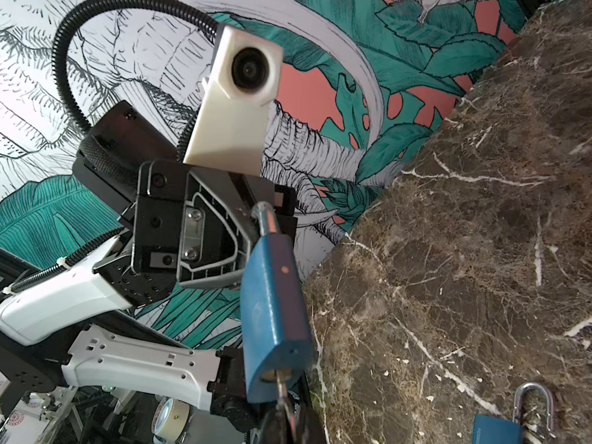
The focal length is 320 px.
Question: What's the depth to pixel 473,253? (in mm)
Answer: ~416 millimetres

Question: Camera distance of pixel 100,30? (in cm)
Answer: ~55.1 centimetres

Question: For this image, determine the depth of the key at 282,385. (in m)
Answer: ~0.095 metres

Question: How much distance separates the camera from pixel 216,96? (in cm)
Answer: ~19.1 centimetres

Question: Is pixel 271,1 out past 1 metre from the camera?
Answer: no

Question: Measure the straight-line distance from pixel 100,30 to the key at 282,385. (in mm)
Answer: ~657 millimetres

